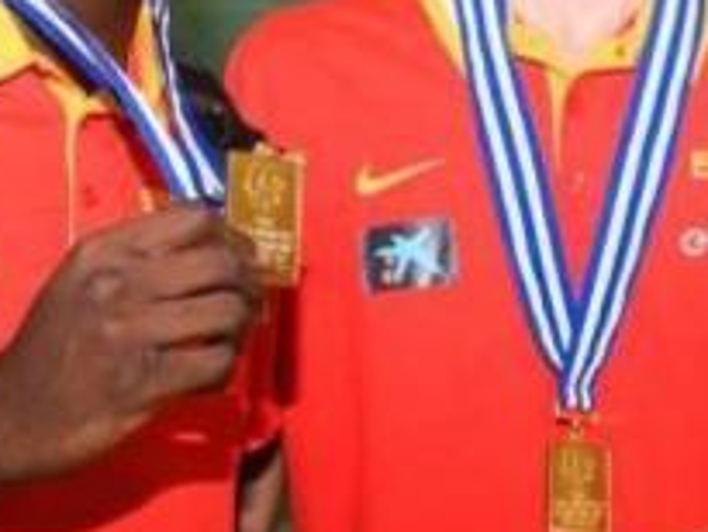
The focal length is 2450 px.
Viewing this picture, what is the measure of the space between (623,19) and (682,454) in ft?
1.90

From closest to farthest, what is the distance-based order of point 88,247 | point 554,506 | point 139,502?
point 88,247 < point 139,502 < point 554,506

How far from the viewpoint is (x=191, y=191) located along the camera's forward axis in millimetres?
2332

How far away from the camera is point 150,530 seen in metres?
2.37

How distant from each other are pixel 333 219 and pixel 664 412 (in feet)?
1.54

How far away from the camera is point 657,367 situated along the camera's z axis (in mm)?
2952

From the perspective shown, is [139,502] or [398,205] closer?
[139,502]

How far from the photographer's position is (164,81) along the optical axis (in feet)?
8.27

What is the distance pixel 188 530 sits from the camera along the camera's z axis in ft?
7.93

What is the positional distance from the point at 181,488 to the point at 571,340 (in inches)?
26.8

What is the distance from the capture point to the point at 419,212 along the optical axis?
3040 mm

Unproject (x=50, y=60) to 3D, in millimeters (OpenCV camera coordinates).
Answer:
(-294, -199, 2360)

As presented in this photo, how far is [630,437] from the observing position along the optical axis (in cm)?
293

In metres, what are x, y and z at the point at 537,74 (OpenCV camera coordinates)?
(0.23, -0.24, 3.11)

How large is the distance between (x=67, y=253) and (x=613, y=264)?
99 centimetres

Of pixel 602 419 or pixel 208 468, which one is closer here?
pixel 208 468

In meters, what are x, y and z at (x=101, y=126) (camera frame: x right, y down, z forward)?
(-0.25, -0.14, 2.38)

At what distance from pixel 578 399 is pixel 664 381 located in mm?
109

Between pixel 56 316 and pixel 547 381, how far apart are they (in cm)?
110

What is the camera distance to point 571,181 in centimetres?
305

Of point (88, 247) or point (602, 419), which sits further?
point (602, 419)

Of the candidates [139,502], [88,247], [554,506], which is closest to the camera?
[88,247]

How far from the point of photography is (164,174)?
2341 millimetres
